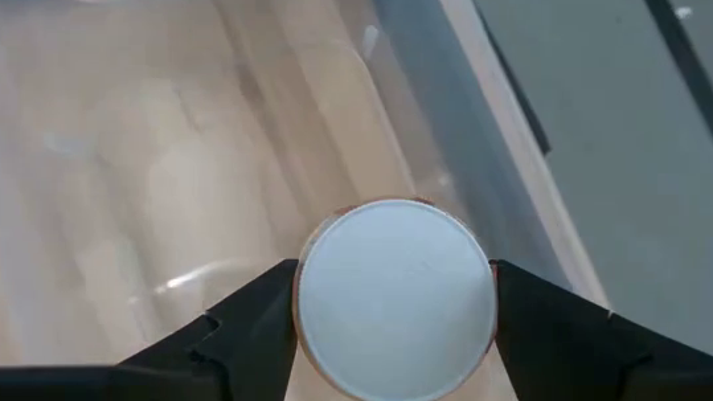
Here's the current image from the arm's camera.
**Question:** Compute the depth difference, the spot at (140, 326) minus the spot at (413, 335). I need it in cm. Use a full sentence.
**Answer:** The camera's distance to the spot at (140, 326) is greater than its distance to the spot at (413, 335) by 7.1cm.

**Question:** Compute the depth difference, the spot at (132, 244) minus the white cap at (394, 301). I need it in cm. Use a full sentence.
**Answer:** The camera's distance to the spot at (132, 244) is greater than its distance to the white cap at (394, 301) by 7.4cm.

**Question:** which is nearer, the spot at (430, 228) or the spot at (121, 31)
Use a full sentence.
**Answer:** Between the spot at (121, 31) and the spot at (430, 228), the nearer to the camera turns out to be the spot at (430, 228).

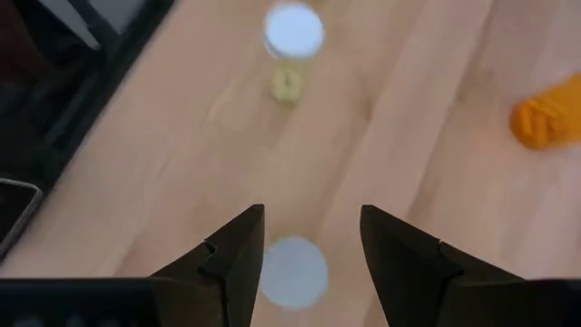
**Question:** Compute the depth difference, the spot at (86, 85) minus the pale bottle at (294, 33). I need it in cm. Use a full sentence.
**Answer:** The camera's distance to the spot at (86, 85) is greater than its distance to the pale bottle at (294, 33) by 4.7cm.

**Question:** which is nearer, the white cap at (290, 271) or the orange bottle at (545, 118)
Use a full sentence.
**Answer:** Between the orange bottle at (545, 118) and the white cap at (290, 271), the nearer to the camera turns out to be the white cap.

